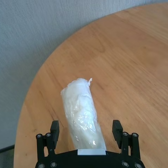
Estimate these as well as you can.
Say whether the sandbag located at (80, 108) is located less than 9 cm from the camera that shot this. No.
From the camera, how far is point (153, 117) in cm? 21.2
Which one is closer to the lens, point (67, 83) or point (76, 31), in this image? point (67, 83)
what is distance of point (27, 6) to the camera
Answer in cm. 30.1
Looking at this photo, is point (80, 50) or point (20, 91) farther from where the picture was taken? point (20, 91)
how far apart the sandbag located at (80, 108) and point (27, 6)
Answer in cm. 26.7
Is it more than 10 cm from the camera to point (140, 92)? Yes.
